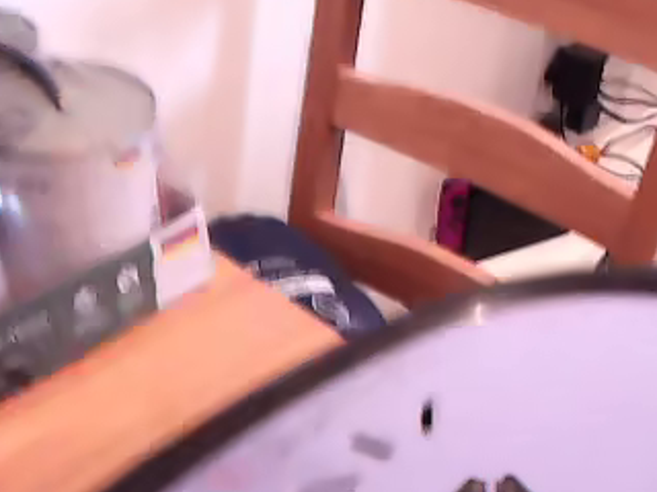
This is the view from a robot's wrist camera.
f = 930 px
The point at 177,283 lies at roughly 0.561 m from the camera.
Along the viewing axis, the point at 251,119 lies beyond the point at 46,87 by 0.345 m.
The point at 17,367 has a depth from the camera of 0.498 m.
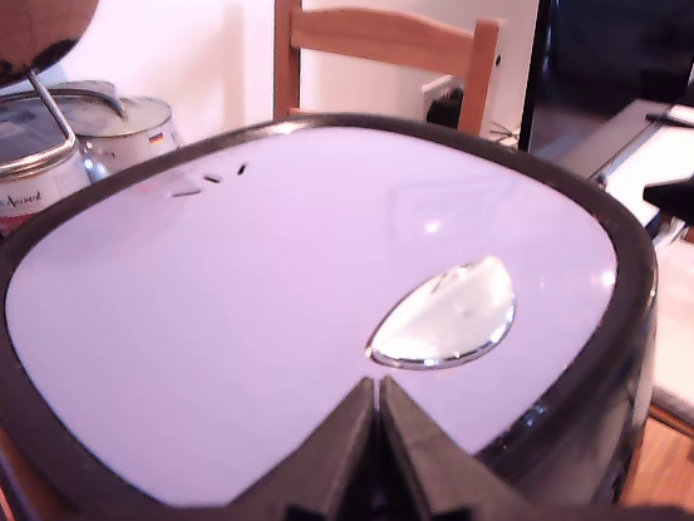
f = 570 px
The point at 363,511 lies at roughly 0.104 m from the camera.
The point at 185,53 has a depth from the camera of 0.787 m.
